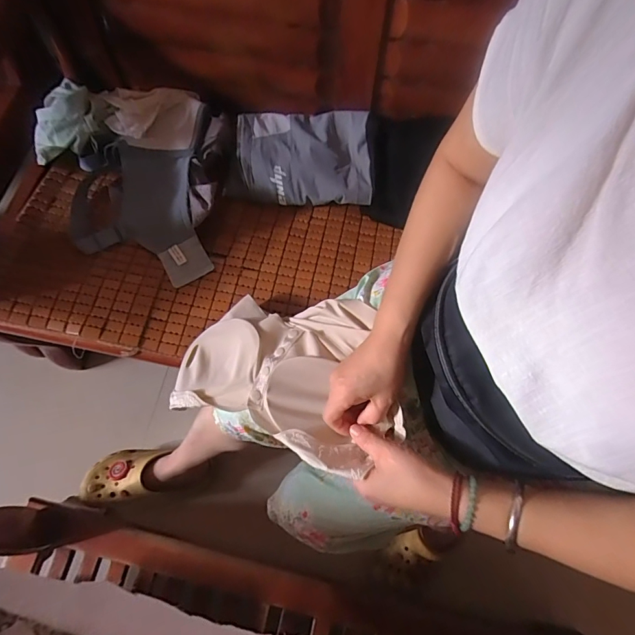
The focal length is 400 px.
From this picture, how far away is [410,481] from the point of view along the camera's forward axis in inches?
14.60

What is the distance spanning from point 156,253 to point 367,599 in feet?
2.238

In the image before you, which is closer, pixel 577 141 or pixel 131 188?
pixel 577 141

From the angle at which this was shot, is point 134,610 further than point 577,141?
Yes

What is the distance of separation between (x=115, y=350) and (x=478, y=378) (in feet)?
1.662

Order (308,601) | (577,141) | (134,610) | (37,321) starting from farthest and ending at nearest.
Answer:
(308,601), (37,321), (134,610), (577,141)

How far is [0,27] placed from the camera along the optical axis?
669mm

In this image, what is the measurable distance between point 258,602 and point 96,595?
35.8 cm

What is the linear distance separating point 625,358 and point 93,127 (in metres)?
0.796

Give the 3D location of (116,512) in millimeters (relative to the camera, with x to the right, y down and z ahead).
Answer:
(-388, 375, 763)

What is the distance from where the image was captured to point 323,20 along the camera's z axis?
596mm

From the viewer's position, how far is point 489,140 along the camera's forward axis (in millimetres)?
325

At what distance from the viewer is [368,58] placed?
0.634 metres

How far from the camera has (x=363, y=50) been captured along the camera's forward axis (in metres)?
0.624

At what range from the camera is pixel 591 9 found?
20.4cm

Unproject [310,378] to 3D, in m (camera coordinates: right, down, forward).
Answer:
(-0.008, 0.072, 0.467)

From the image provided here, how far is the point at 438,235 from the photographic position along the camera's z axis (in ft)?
1.332

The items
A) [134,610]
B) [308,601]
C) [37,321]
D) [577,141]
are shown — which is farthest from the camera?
[308,601]

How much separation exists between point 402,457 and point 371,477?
0.038 m

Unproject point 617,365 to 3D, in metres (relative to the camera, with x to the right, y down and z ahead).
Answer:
(0.193, 0.031, 0.255)

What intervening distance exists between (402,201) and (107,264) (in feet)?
1.632

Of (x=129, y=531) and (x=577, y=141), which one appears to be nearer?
(x=577, y=141)

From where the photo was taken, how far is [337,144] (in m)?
0.687
